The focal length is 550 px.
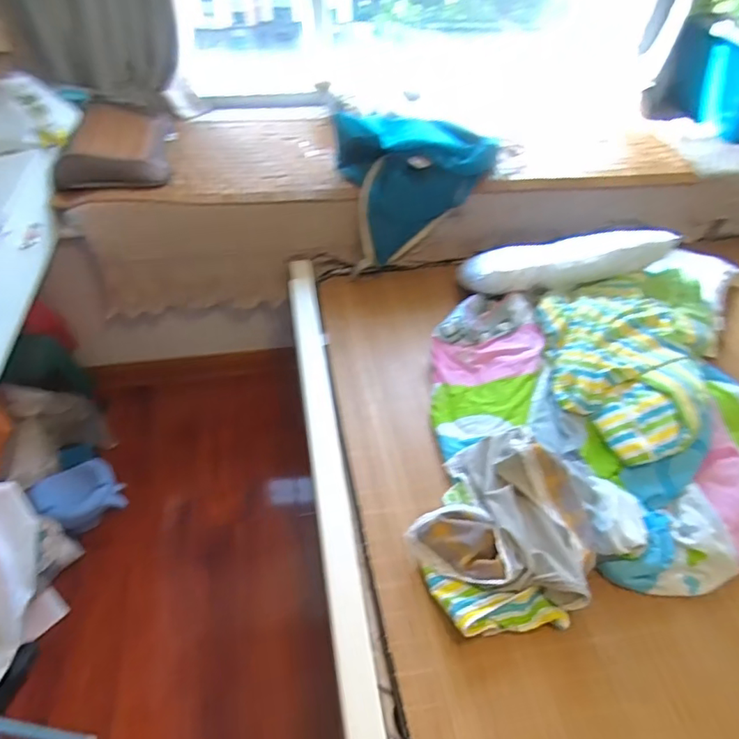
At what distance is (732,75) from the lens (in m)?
1.765

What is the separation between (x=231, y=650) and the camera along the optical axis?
1.301 meters

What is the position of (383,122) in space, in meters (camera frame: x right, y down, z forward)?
(0.038, -0.684, 1.520)

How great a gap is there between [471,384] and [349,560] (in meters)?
0.527

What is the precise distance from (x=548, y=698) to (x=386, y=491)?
442 mm

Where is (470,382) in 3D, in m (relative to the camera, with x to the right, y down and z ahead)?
(0.238, 0.030, 1.288)

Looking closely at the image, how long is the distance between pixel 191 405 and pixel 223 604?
649 mm

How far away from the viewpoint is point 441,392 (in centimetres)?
128.8

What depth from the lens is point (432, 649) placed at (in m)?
0.900

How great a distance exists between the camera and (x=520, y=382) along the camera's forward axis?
1.239m

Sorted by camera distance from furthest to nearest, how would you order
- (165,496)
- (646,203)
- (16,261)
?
1. (646,203)
2. (165,496)
3. (16,261)

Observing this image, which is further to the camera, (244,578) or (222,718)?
(244,578)

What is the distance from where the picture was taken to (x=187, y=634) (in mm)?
1323

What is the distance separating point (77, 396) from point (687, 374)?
1.622 m

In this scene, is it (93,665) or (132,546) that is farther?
(132,546)

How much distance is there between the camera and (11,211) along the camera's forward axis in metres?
1.183

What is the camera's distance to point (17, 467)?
4.958 ft

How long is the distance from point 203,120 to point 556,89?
56.94 inches

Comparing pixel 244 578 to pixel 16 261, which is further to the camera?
pixel 244 578

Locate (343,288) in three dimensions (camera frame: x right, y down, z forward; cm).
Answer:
(-7.5, -23.4, 158.5)

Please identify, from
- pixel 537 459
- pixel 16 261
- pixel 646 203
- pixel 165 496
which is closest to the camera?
pixel 537 459

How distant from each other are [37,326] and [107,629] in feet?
2.692

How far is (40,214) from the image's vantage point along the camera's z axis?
51.71 inches
